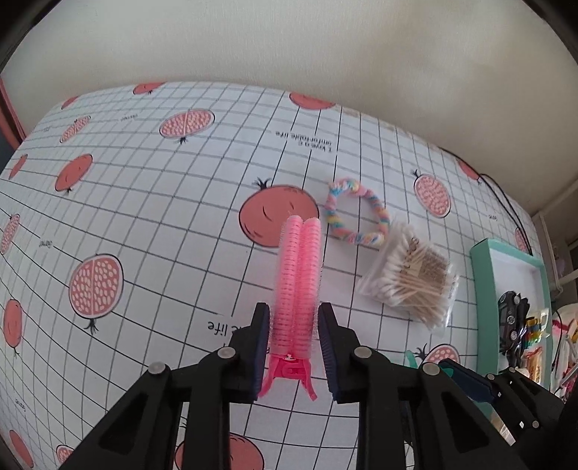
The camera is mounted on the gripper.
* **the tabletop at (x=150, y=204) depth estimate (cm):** 18.7
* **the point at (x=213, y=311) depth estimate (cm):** 15.6
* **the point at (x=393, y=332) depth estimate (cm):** 16.8
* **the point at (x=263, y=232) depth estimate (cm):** 19.1
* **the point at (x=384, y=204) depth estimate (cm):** 22.9
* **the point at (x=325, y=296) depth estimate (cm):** 17.4
